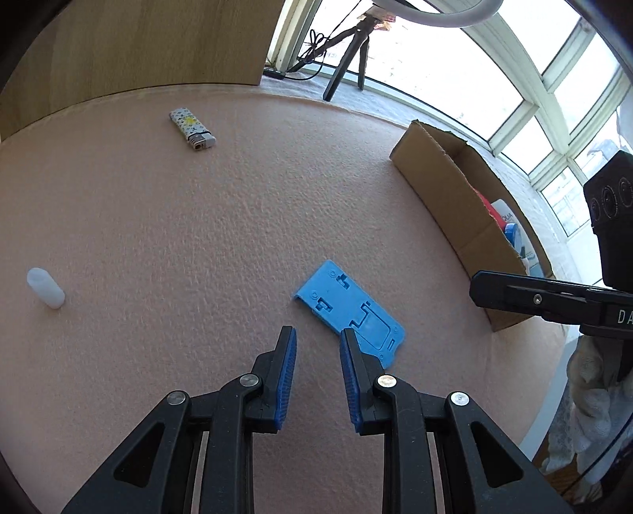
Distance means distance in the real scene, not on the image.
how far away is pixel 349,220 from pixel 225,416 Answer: Around 7 inches
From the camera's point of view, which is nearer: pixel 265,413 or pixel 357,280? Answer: Pixel 265,413
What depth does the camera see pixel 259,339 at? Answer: Around 5 inches
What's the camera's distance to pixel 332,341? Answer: Around 6 inches
